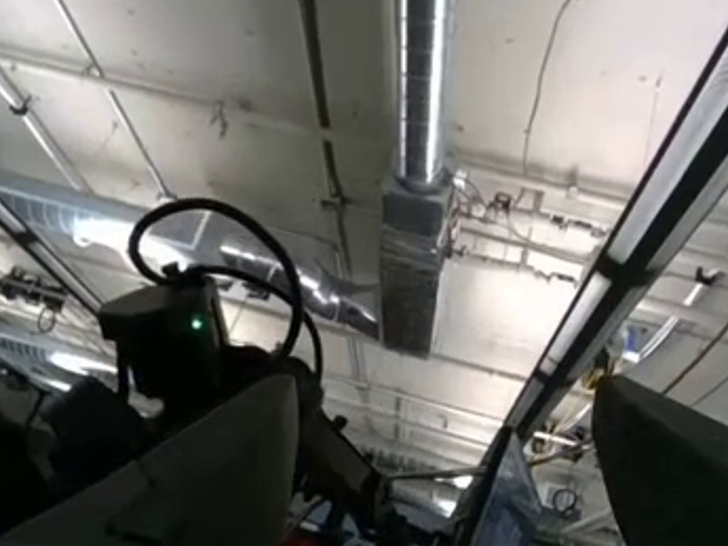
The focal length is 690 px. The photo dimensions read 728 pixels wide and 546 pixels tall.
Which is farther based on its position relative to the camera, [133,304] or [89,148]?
[89,148]

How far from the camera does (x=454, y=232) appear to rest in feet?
11.171

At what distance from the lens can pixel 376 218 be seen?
355.3 centimetres

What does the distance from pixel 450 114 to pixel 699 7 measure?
0.976m

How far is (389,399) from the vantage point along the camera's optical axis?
5.579m

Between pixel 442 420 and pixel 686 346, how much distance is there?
2470 mm

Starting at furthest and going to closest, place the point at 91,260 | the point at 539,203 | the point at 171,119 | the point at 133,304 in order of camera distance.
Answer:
the point at 91,260
the point at 171,119
the point at 539,203
the point at 133,304

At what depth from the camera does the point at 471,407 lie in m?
5.327

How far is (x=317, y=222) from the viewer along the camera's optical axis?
12.350 feet

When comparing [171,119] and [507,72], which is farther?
[171,119]

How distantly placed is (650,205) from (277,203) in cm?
225.3

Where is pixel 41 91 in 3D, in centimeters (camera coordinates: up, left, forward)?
(87.2, 155.0, 333.6)

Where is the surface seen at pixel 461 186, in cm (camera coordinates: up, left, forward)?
(39.0, -44.0, 308.5)

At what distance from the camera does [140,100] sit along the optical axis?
3.215 metres

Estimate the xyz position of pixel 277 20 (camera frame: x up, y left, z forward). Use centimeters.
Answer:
(93.9, 31.9, 255.8)

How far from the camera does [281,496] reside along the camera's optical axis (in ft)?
0.309

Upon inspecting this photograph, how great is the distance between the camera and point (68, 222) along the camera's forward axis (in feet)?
12.987

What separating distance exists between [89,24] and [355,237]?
5.446 feet

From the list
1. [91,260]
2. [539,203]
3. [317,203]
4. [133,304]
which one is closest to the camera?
[133,304]

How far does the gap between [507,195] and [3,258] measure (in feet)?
12.711

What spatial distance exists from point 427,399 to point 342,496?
4910 millimetres

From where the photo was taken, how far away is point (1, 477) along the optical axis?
1.239 ft
